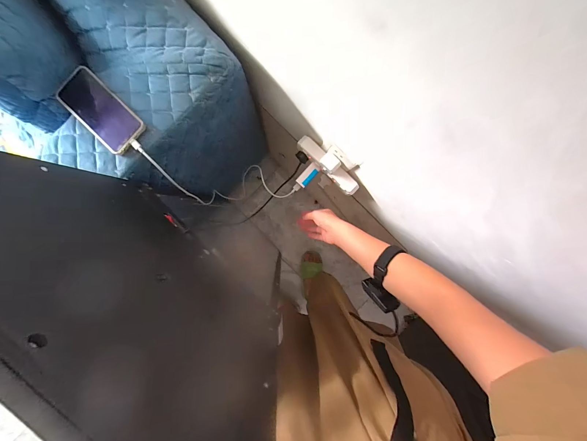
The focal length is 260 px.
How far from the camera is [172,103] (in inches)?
19.31

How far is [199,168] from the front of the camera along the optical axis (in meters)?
0.709

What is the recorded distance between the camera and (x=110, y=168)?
19.65 inches

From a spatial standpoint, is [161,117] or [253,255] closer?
[161,117]

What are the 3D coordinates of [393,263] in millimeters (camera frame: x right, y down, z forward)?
(164, 70, 430)

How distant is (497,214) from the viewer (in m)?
0.314

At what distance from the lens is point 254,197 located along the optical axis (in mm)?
1403

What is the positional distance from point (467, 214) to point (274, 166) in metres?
1.037

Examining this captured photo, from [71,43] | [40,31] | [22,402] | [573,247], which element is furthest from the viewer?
[71,43]

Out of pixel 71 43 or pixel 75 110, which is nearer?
pixel 75 110

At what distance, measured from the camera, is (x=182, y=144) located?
21.42 inches

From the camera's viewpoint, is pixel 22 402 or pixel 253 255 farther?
pixel 253 255

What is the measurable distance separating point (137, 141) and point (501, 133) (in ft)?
1.758

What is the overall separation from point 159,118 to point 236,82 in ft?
0.547

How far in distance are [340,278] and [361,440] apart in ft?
3.522

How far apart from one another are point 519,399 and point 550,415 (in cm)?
1.6

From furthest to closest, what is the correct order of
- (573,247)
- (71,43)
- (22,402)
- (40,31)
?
(71,43) > (40,31) > (573,247) > (22,402)

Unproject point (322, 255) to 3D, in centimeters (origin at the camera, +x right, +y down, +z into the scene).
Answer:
(16.3, 20.0, 148.7)

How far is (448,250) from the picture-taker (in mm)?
549

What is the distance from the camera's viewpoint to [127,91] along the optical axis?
1.606ft

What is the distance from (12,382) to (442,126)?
0.365 metres

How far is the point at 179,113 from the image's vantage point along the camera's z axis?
1.613ft

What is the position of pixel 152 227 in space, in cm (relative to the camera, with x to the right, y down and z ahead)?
(-24.3, 1.2, 45.2)
